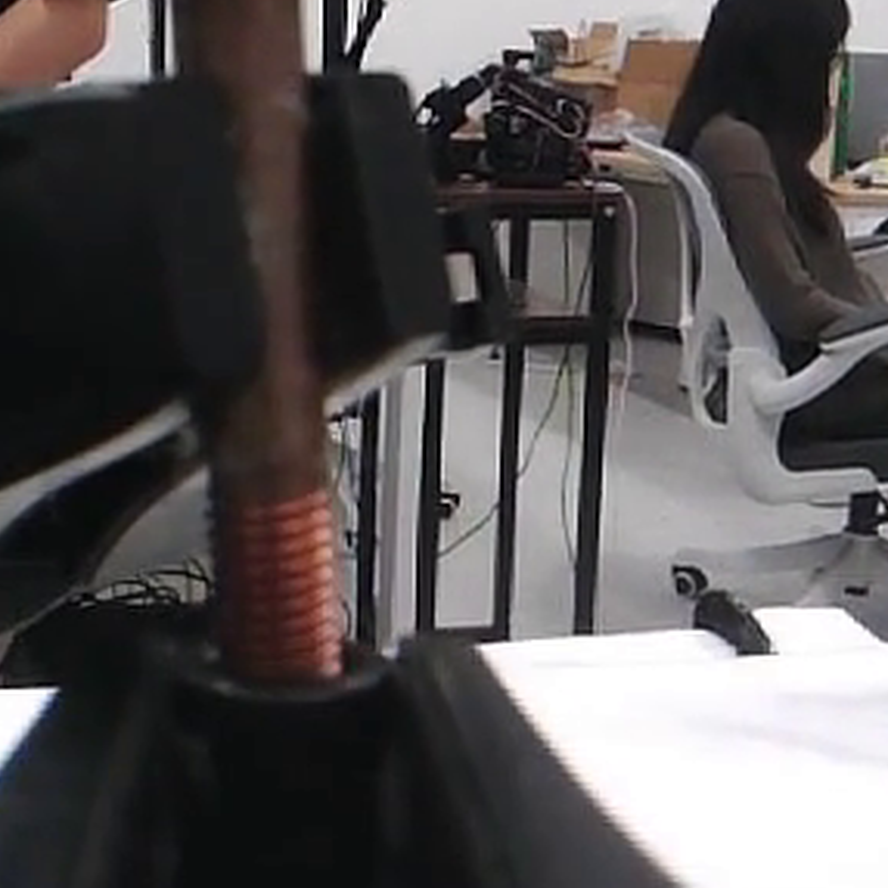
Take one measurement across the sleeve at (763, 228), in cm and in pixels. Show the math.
True span ≈ 38.5 cm
Endpoints: (707, 134), (822, 329)
Span in the image = √((822 − 707)² + (329 − 134)²) = 226 px
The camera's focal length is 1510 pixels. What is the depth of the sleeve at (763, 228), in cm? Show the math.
Depth = focal length × true span ÷ span in the image = 1510 × 38.5 ÷ 226 = 257.2 cm
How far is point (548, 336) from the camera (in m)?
2.194
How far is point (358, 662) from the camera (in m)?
0.108
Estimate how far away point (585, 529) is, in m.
2.308
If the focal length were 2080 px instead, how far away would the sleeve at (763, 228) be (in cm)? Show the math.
Depth = focal length × true span ÷ span in the image = 2080 × 38.5 ÷ 226 = 354.3 cm
